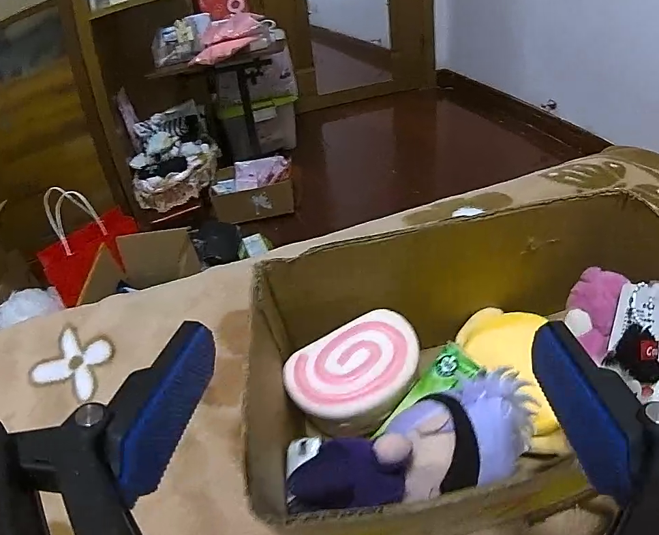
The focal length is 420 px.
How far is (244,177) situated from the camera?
3.973 ft

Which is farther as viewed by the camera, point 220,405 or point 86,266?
point 86,266

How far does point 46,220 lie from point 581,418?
4.944 feet

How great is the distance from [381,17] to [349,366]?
199.4 cm

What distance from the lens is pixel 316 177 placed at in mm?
1458

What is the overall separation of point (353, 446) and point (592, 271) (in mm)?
180

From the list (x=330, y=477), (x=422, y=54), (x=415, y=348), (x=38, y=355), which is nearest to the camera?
(x=330, y=477)

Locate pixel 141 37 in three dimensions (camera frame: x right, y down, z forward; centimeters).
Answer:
(-64.2, -72.2, 112.9)

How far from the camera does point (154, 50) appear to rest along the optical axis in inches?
41.75

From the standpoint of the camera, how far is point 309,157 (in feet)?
5.178

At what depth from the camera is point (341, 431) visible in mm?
227

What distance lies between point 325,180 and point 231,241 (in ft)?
1.704

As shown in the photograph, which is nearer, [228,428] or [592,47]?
[228,428]

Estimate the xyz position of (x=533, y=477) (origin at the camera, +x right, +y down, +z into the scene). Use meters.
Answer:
(0.068, 0.077, 0.123)

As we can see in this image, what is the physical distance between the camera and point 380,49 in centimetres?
187.1

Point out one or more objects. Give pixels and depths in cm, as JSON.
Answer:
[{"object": "red paper bag", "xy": [90, 249], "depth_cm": 74.7}, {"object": "cardboard box", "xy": [448, 246], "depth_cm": 23.8}, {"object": "pink swirl cushion", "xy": [351, 369], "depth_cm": 22.8}, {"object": "yellow plush", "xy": [499, 331], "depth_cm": 24.4}, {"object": "purple-haired doll", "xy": [448, 436], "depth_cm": 14.7}, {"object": "basket", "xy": [172, 182], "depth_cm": 109.9}]

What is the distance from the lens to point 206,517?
0.223 meters

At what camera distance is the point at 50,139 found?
3.479ft
